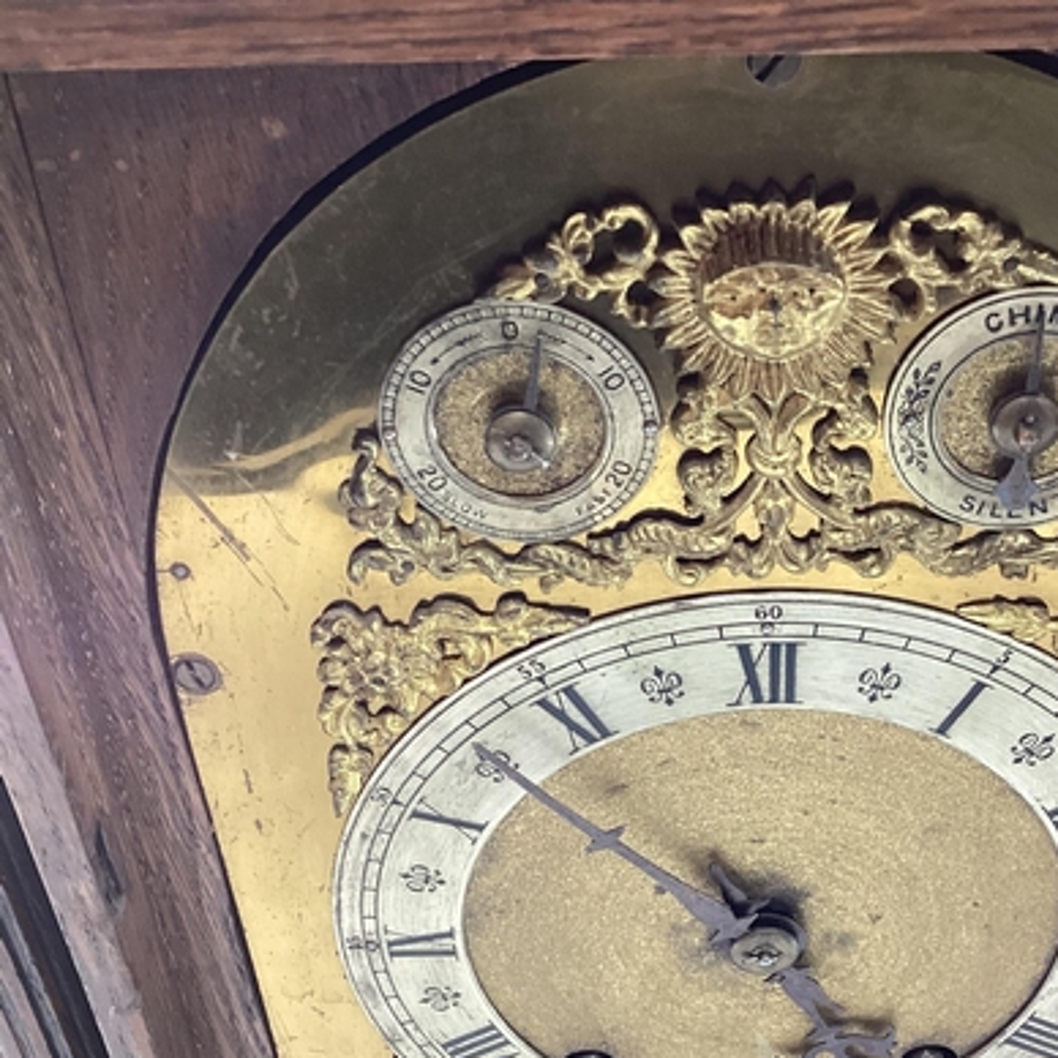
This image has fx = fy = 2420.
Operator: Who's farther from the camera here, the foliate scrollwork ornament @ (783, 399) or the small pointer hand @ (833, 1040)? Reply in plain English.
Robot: The farther one is the small pointer hand.
